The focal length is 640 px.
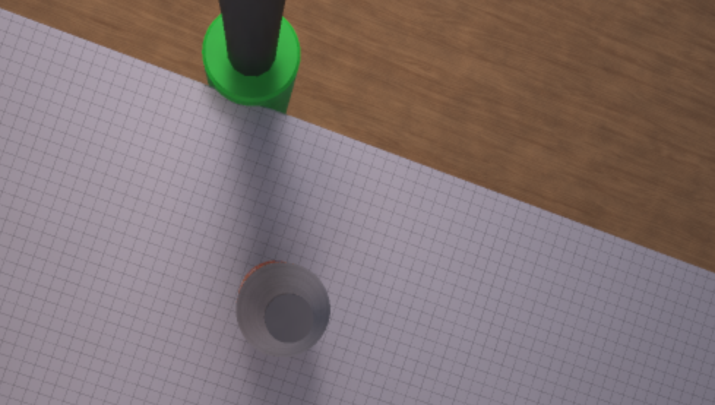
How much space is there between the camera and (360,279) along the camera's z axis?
1.980ft

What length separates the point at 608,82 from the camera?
145.1 centimetres

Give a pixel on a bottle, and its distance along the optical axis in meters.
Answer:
(282, 309), 0.384 meters

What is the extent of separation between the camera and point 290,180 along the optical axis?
0.600 meters

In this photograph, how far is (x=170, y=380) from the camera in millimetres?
565

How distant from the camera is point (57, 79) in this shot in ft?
1.870

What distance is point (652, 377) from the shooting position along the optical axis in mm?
646
